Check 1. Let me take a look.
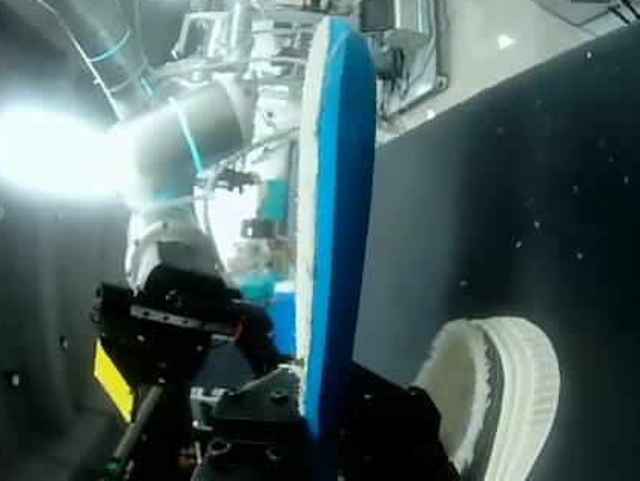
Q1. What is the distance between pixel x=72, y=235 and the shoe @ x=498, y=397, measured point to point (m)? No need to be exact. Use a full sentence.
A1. The actual distance between pixel x=72, y=235 and the shoe @ x=498, y=397 is close to 3.93 m.

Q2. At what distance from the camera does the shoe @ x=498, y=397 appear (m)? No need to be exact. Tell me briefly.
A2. The shoe @ x=498, y=397 appears at a camera distance of 0.12 m.

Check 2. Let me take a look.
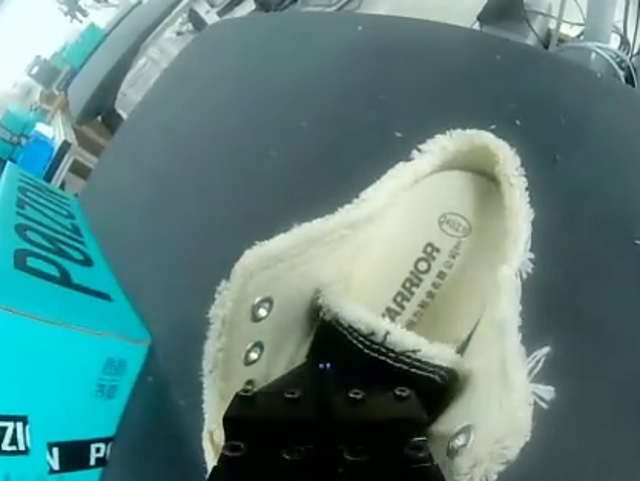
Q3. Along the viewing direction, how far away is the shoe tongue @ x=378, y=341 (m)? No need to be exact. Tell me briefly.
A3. The depth of the shoe tongue @ x=378, y=341 is 0.10 m.

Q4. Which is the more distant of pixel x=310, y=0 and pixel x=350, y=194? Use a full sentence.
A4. Comparing how far pixel x=310, y=0 and pixel x=350, y=194 are from the camera, the farther is pixel x=310, y=0.

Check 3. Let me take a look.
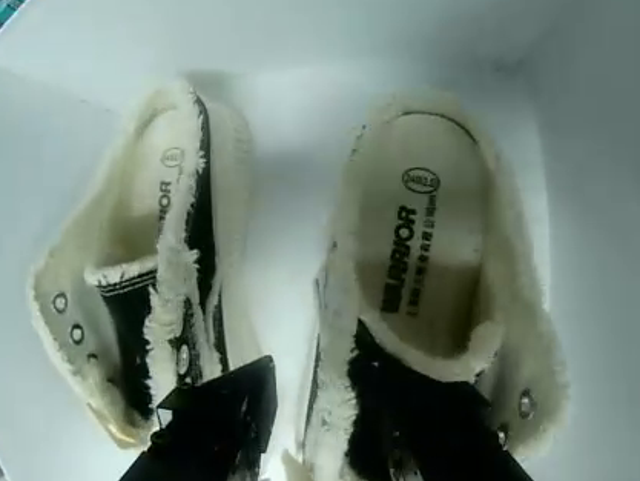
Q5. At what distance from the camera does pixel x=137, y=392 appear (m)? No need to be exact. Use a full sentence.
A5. Seen from the camera, pixel x=137, y=392 lies at a depth of 0.13 m.

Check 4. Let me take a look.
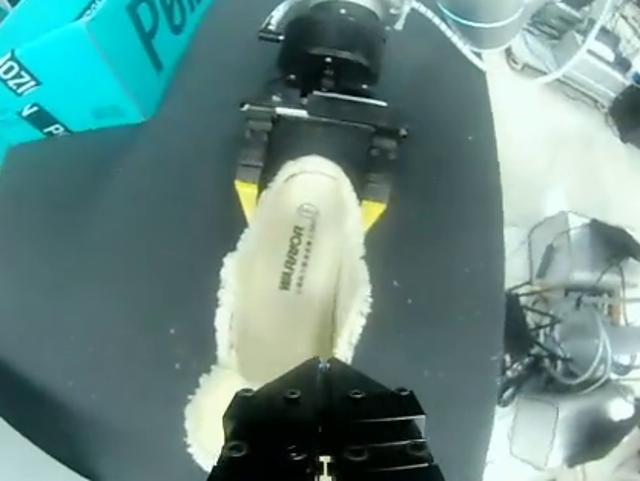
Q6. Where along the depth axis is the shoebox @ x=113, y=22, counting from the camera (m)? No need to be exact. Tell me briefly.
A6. The shoebox @ x=113, y=22 appears at a camera distance of 0.20 m.

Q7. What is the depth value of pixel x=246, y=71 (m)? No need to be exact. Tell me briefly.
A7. The camera's distance to pixel x=246, y=71 comes out to 0.33 m.

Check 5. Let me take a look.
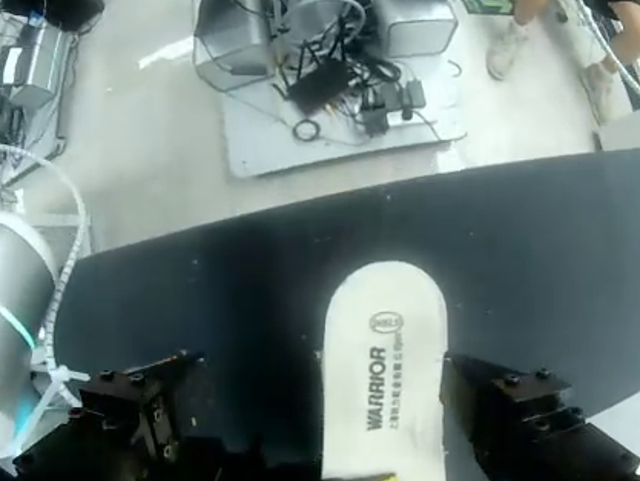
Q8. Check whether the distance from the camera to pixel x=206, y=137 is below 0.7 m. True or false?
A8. False.

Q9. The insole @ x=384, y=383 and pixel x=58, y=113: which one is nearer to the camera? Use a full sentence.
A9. Between the insole @ x=384, y=383 and pixel x=58, y=113, the one more in the foreground is the insole @ x=384, y=383.

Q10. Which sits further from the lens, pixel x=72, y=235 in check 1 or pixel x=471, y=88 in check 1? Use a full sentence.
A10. Measured from the camera, the farther of pixel x=471, y=88 in check 1 and pixel x=72, y=235 in check 1 is pixel x=72, y=235 in check 1.

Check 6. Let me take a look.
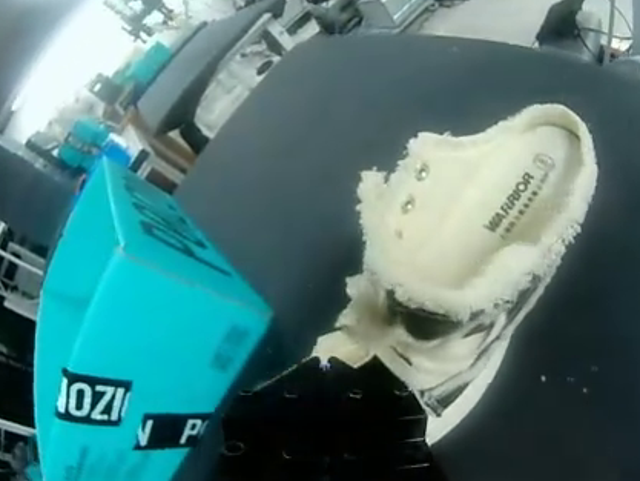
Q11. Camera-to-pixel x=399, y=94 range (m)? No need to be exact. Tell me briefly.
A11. The camera sees pixel x=399, y=94 at a depth of 0.33 m.

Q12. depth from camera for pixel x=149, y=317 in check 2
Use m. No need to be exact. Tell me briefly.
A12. The scene depth at pixel x=149, y=317 in check 2 is 0.26 m.

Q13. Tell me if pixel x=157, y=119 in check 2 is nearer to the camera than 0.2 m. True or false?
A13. False.

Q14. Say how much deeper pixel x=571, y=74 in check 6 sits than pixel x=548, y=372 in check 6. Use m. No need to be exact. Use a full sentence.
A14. Compared with pixel x=548, y=372 in check 6, pixel x=571, y=74 in check 6 is farther from the lens by 0.06 m.

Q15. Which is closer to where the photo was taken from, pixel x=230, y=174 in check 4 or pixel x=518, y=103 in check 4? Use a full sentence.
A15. When pixel x=230, y=174 in check 4 and pixel x=518, y=103 in check 4 are compared by distance to the camera, the closer is pixel x=230, y=174 in check 4.

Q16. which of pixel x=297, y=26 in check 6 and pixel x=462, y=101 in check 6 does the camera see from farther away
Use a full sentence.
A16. Measured from the camera, the farther of pixel x=297, y=26 in check 6 and pixel x=462, y=101 in check 6 is pixel x=297, y=26 in check 6.

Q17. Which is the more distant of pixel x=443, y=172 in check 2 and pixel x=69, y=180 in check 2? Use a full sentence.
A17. Checking pixel x=443, y=172 in check 2 against pixel x=69, y=180 in check 2, the farther from the camera turns out to be pixel x=69, y=180 in check 2.

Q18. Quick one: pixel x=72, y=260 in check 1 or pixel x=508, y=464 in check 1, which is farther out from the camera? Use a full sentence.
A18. Depth comparison of pixel x=508, y=464 in check 1 and pixel x=72, y=260 in check 1: the farther is pixel x=72, y=260 in check 1.

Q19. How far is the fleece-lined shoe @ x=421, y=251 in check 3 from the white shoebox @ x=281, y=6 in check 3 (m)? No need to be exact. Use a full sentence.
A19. The estimated distance from the white shoebox @ x=281, y=6 in check 3 to the fleece-lined shoe @ x=421, y=251 in check 3 is 0.13 m.

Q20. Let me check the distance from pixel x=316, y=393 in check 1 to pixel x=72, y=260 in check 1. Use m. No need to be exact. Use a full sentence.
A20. The vector from pixel x=316, y=393 in check 1 to pixel x=72, y=260 in check 1 has a length of 3.93 m.

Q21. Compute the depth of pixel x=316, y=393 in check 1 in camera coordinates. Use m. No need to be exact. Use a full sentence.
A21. From the lens, pixel x=316, y=393 in check 1 is about 0.07 m away.

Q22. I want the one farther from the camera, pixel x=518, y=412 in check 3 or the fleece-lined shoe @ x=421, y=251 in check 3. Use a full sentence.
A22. Of pixel x=518, y=412 in check 3 and the fleece-lined shoe @ x=421, y=251 in check 3, the camera is farther from the fleece-lined shoe @ x=421, y=251 in check 3.

